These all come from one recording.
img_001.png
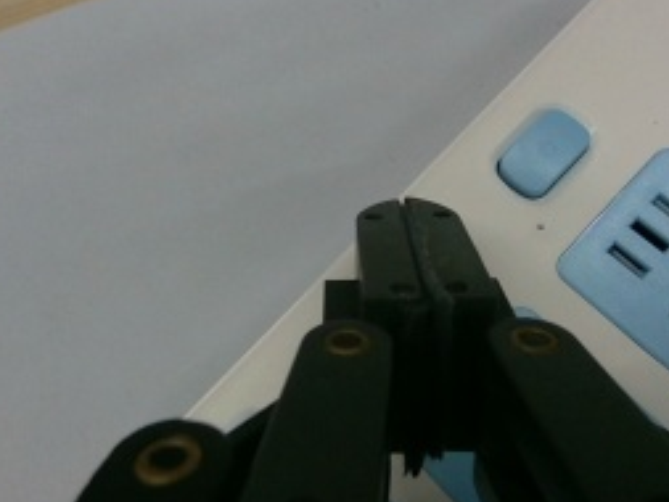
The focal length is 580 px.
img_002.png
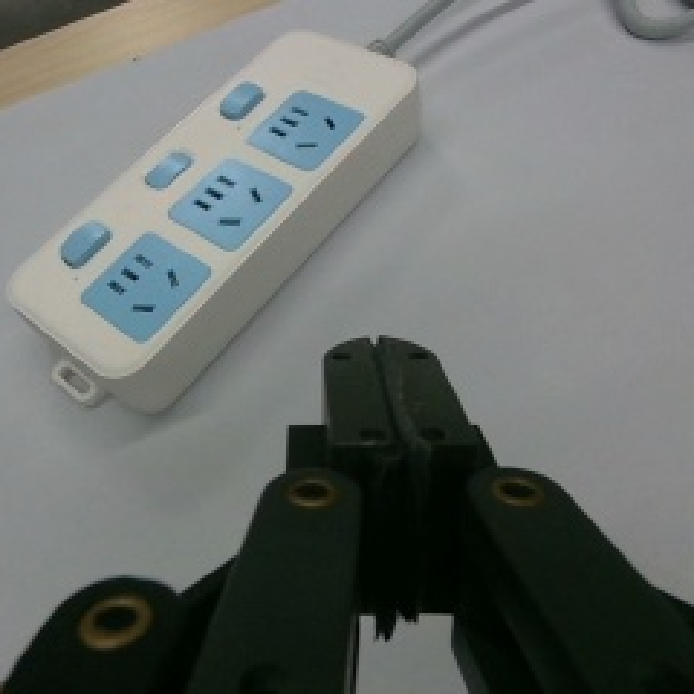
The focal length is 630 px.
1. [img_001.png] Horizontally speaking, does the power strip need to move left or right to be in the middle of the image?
Left.
